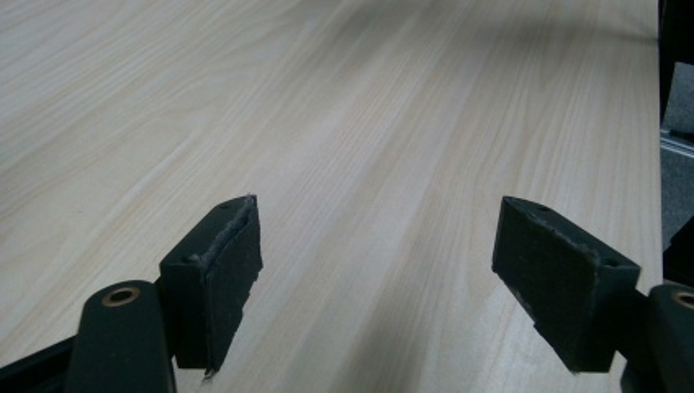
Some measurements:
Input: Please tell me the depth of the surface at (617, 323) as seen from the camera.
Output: About 67 mm.
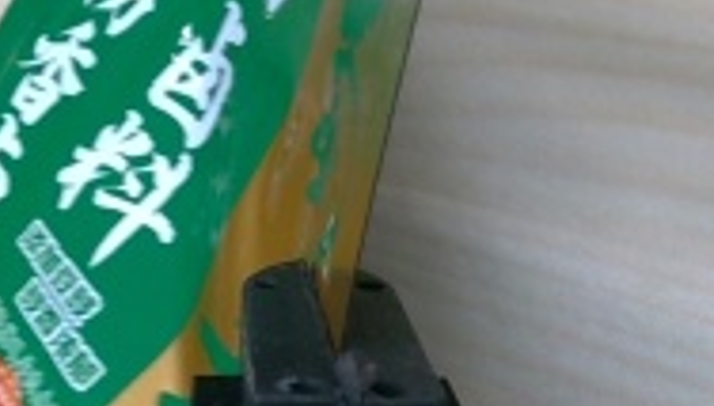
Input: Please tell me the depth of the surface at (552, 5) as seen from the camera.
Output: About 201 mm.
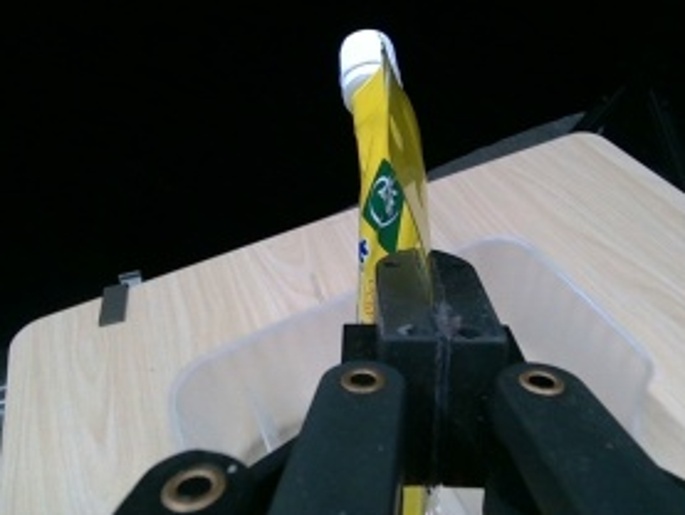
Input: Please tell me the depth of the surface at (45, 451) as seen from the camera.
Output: About 383 mm.
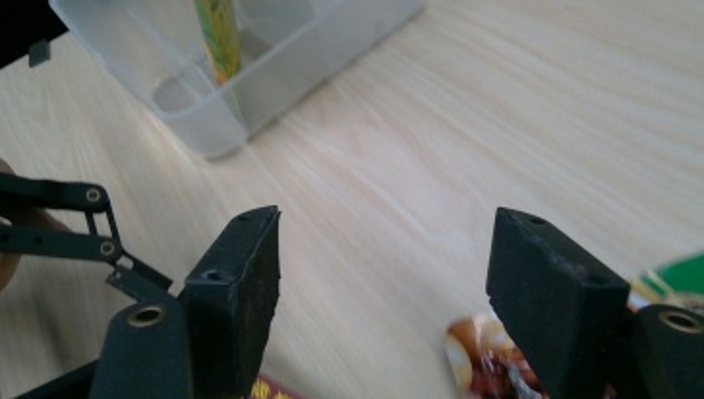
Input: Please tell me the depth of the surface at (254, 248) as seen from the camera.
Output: About 80 mm.
